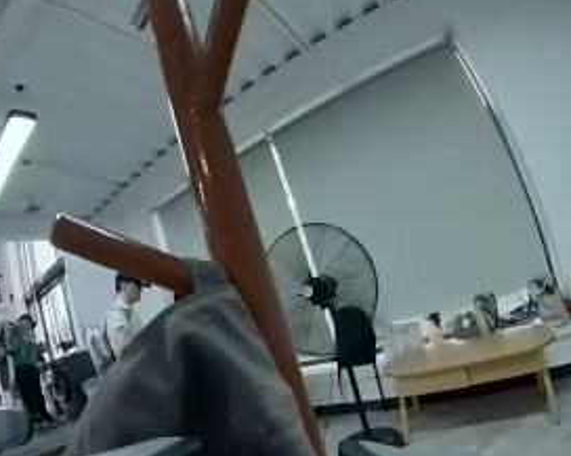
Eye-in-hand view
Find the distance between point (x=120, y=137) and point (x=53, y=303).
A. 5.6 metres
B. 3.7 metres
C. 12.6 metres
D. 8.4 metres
B
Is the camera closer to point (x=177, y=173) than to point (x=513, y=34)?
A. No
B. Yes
A
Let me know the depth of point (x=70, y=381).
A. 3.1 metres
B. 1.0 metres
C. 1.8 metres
A
